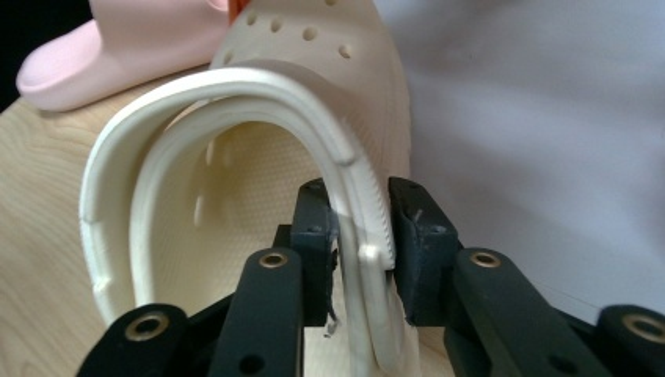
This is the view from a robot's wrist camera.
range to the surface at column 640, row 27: 0.19 m
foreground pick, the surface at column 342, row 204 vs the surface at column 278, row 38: The surface at column 342, row 204
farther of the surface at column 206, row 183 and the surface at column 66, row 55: The surface at column 66, row 55
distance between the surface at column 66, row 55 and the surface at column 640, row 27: 0.41 m
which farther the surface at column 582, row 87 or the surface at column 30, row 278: The surface at column 30, row 278
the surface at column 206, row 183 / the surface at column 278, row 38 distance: 0.07 m
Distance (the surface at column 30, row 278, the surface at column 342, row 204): 0.25 m
